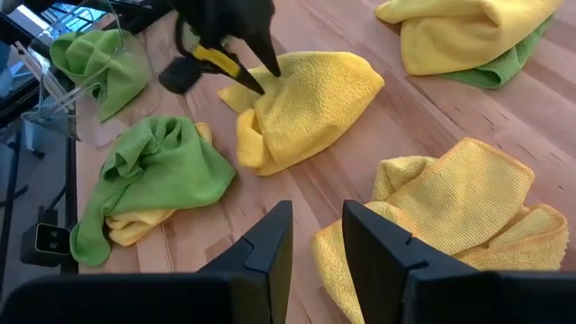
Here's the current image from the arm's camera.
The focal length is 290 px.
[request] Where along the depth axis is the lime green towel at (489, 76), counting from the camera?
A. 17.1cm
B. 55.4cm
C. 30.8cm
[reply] C
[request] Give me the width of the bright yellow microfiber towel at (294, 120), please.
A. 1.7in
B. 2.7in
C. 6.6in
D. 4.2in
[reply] C
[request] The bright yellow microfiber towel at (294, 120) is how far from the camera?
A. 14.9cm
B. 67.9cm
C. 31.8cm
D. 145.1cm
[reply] C
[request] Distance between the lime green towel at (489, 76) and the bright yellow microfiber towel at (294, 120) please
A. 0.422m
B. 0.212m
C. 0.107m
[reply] B
